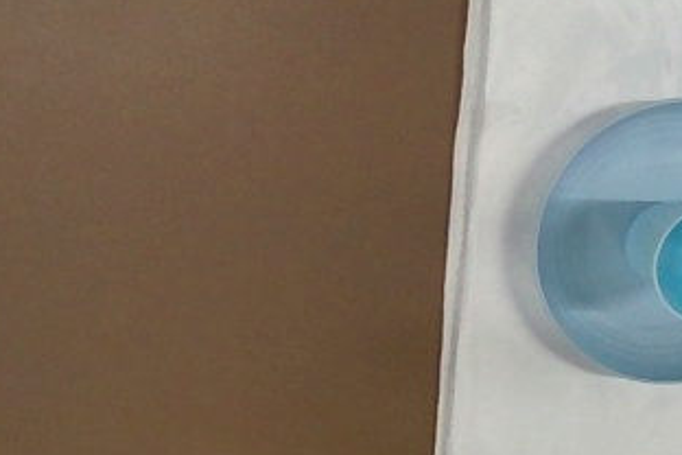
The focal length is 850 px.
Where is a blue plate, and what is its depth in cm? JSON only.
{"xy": [591, 265], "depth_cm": 59.6}
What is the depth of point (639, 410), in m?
0.62
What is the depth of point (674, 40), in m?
0.57
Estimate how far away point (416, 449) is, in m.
0.63
